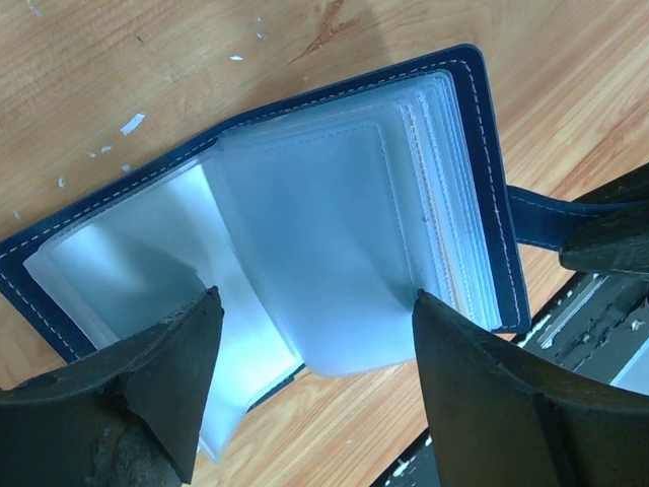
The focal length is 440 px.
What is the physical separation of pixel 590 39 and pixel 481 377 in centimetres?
21.2

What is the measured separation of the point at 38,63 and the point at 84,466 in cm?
10.4

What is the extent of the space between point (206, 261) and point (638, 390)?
401mm

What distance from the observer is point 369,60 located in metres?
0.163

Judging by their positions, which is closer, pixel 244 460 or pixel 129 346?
pixel 129 346

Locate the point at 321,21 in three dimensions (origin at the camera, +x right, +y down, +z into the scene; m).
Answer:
(-0.001, -0.076, 0.150)

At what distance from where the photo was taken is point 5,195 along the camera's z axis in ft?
0.390

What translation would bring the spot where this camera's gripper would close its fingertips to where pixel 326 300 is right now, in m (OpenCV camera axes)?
(0.003, 0.001, 0.000)

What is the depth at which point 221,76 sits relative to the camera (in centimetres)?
13.9

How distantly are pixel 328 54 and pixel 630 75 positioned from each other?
0.195 meters

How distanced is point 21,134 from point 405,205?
0.107m

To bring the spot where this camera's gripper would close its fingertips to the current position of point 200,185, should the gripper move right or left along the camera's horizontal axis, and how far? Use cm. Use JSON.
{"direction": "left", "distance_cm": 3.7}

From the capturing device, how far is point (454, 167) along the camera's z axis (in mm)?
122

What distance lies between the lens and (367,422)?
218mm

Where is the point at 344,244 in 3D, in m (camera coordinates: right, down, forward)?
(0.006, 0.000, 0.137)

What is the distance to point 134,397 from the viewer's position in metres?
0.077

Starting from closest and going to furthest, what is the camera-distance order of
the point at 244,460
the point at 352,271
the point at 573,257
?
the point at 573,257, the point at 352,271, the point at 244,460

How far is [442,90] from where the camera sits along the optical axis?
112 millimetres

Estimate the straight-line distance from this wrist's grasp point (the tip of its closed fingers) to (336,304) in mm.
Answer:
7

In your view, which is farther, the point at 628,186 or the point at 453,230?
the point at 453,230

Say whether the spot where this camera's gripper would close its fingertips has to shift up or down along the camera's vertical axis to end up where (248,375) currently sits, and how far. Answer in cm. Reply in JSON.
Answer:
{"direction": "down", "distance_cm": 3.0}

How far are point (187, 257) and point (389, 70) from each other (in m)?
0.083

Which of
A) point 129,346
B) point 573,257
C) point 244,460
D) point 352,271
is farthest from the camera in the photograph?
point 244,460

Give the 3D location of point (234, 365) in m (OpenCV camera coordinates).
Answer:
(-0.033, 0.044, 0.158)

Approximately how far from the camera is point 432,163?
0.397ft

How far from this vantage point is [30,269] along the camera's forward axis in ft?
0.388

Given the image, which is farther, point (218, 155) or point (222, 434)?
point (222, 434)
